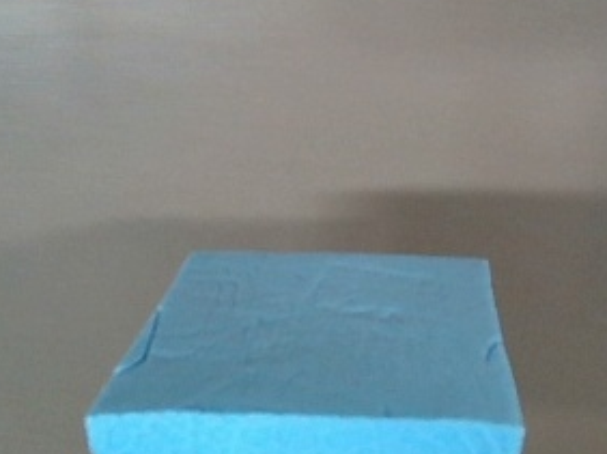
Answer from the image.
the point at [506, 35] depth: 20.7 cm
the blue block @ [306, 401] depth value: 12.0 cm
nearer of the point at [476, 424] and the point at [222, 123]: The point at [476, 424]
depth at the point at [549, 347]: 22.7 cm
